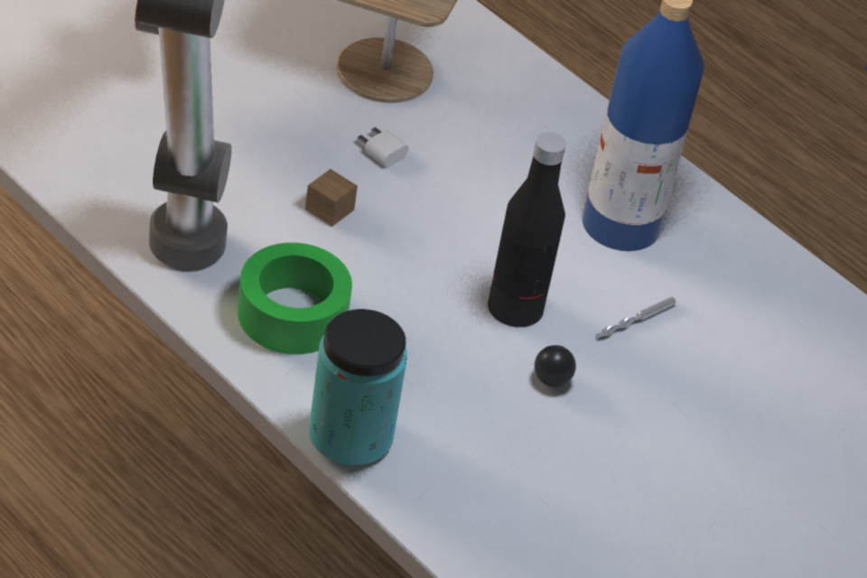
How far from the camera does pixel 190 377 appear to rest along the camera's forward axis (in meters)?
3.192

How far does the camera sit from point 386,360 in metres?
2.047

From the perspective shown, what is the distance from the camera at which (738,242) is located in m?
2.439

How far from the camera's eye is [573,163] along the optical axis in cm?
250.0

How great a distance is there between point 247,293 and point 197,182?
0.122 meters

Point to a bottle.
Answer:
(644, 131)

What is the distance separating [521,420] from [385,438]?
16.0 cm

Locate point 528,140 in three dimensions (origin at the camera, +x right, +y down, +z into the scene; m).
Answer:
(0.109, -0.170, 2.518)

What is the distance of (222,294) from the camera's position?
2281 millimetres

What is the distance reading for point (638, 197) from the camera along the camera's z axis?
2.350 m

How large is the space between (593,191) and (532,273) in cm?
17.9

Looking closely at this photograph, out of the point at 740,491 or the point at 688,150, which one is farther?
the point at 688,150

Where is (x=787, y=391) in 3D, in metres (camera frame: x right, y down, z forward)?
(0.368, 0.106, 2.284)

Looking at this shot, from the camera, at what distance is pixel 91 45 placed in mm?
2541

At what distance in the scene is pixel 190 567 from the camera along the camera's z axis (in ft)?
9.674

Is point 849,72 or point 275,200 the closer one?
point 275,200

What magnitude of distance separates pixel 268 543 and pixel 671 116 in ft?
3.306

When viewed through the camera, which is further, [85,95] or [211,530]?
[211,530]
